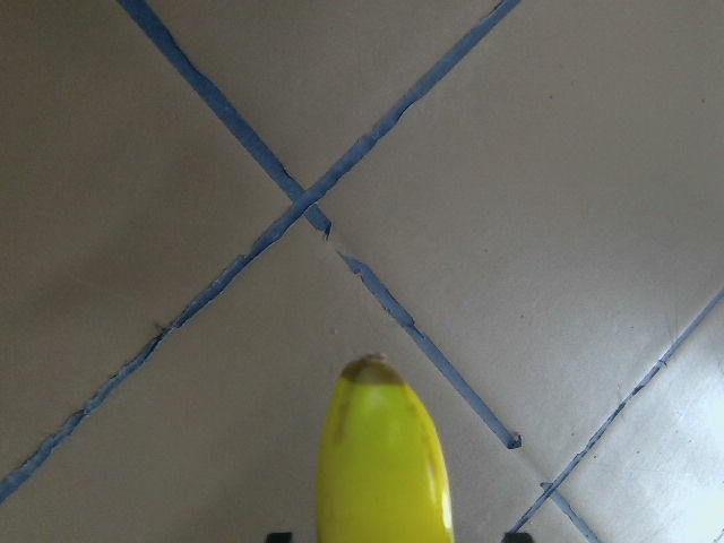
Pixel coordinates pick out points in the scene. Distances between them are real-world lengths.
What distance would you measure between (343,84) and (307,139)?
1.51 inches

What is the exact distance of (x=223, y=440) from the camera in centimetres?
34.0

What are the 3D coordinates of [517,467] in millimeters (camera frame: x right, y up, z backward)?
(143, -178, -485)

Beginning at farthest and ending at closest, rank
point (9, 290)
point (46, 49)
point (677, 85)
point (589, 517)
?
point (589, 517) → point (677, 85) → point (9, 290) → point (46, 49)

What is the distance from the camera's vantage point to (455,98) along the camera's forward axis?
34.2 cm

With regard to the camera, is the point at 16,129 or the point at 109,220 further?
the point at 109,220

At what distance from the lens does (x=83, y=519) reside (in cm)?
31.3

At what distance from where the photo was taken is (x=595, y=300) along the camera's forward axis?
18.29 inches

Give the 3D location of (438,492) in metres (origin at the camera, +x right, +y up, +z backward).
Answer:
(0.026, -0.076, -0.184)

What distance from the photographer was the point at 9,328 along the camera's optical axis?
0.265 metres

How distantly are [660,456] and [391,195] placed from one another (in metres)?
0.483

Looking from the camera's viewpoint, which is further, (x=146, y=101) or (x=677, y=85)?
(x=677, y=85)

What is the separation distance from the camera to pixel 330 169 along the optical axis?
12.50 inches

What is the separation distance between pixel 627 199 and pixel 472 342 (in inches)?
7.22

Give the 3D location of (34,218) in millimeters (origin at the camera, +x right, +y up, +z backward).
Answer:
(-160, 27, -256)

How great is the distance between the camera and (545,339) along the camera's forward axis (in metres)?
0.451

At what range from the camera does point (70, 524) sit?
12.20 inches

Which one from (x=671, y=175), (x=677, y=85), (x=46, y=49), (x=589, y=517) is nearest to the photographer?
(x=46, y=49)

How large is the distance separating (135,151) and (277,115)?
78 millimetres

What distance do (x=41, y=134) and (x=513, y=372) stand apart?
0.372 m

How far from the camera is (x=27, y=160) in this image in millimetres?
248

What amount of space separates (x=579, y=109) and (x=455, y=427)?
266mm

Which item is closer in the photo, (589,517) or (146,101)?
(146,101)
